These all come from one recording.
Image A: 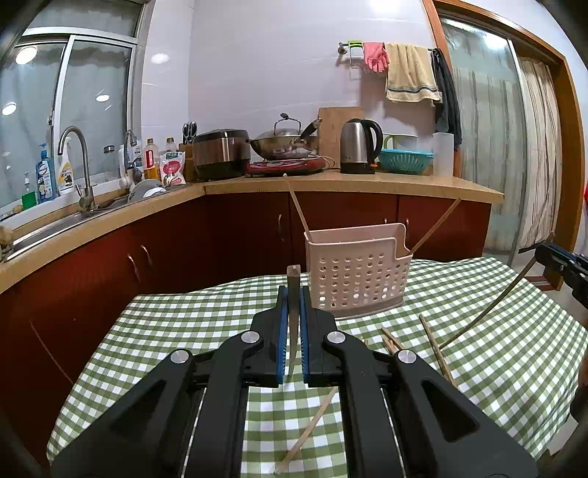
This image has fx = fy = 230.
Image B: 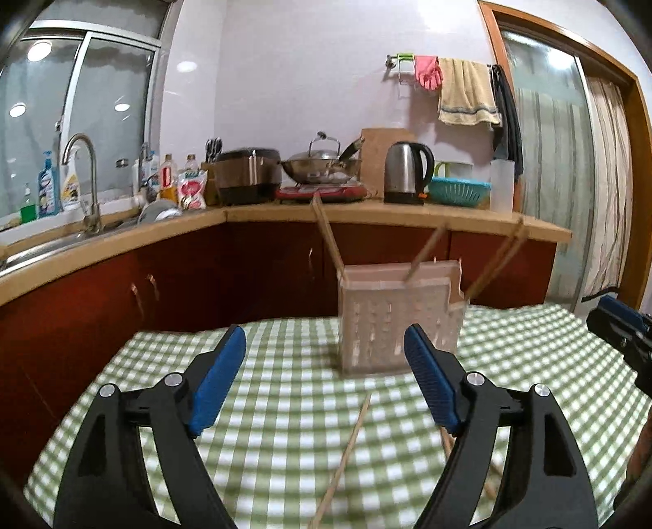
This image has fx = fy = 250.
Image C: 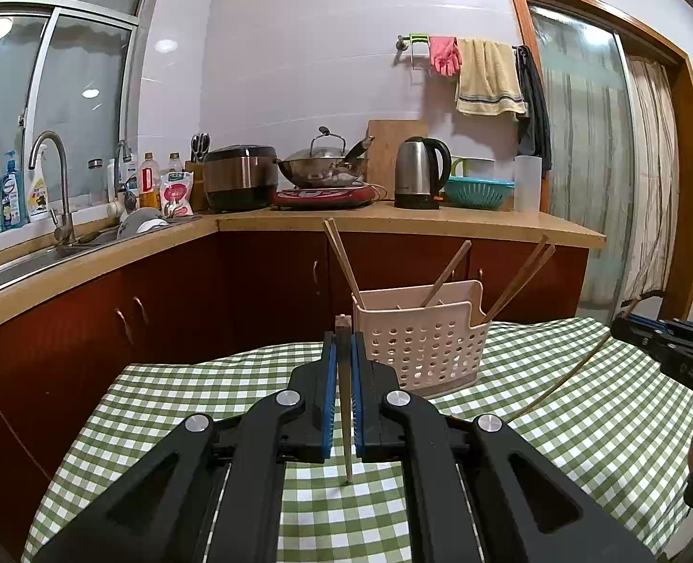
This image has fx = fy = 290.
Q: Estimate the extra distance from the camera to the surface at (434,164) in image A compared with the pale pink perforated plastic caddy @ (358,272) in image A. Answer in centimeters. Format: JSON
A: {"result_cm": 56.2}
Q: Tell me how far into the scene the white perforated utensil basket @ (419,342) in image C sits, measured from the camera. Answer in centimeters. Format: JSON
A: {"result_cm": 33.9}
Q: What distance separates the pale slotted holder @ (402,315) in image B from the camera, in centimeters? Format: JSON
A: {"result_cm": 29.9}
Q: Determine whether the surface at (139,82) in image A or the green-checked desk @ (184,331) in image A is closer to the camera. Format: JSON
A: {"result": "green-checked desk @ (184,331) in image A"}
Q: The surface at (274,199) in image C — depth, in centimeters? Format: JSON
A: {"result_cm": 90.2}
